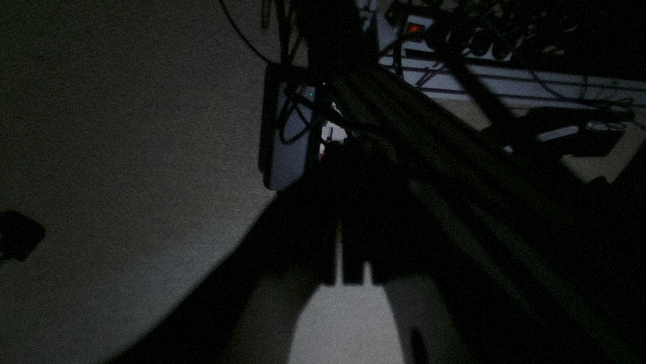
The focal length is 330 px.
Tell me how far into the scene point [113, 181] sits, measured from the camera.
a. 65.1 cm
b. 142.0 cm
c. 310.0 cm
a.
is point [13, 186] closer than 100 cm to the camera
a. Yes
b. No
a.
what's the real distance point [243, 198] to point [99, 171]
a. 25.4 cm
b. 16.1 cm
a.
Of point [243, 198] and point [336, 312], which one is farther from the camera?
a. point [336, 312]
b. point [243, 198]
a.
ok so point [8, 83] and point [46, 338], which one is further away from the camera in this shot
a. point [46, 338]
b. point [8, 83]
a.
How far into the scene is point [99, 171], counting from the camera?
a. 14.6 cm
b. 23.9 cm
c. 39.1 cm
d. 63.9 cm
d.
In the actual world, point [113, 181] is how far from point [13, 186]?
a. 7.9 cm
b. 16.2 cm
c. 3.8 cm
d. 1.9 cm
b.
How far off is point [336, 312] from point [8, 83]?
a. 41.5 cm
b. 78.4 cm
b.
